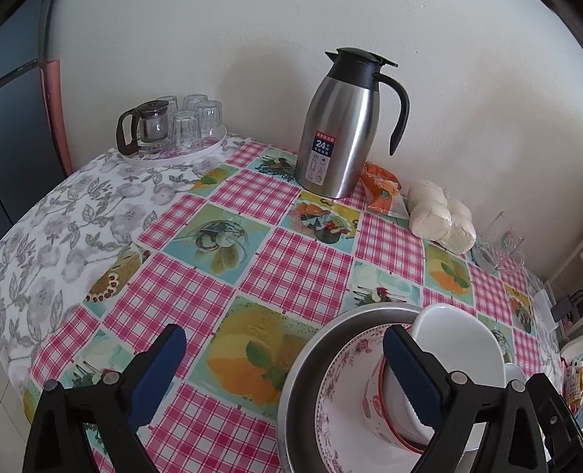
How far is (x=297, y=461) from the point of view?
0.385 feet

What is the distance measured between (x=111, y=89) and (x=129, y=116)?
48.8 cm

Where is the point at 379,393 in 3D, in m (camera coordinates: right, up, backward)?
(0.060, -0.103, -0.131)

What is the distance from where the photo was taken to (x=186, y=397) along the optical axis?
0.592 feet

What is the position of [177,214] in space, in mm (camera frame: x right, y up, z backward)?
(-176, 38, -351)

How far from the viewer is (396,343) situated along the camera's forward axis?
0.320 ft

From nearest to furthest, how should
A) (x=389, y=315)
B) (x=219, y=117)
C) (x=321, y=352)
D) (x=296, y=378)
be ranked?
(x=296, y=378)
(x=321, y=352)
(x=389, y=315)
(x=219, y=117)

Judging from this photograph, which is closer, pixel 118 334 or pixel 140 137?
pixel 118 334

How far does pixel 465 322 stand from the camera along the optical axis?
15.4cm

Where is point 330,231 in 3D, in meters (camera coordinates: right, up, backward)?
(0.061, 0.008, -0.382)

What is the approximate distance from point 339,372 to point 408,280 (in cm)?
21.1

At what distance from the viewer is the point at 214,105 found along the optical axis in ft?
1.593

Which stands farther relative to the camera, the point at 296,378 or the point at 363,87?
the point at 363,87

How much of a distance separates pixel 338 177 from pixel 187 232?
26.9 centimetres

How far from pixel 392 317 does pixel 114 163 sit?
604mm

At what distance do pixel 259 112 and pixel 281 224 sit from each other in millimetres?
349

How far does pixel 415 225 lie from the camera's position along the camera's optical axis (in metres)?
0.401

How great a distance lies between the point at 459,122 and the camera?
0.397 m

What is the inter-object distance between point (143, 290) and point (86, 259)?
0.119 m

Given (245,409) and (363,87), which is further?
(363,87)

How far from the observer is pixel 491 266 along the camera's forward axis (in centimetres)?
39.2

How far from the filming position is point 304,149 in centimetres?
42.1

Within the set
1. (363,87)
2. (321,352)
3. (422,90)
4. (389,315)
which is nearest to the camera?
(321,352)
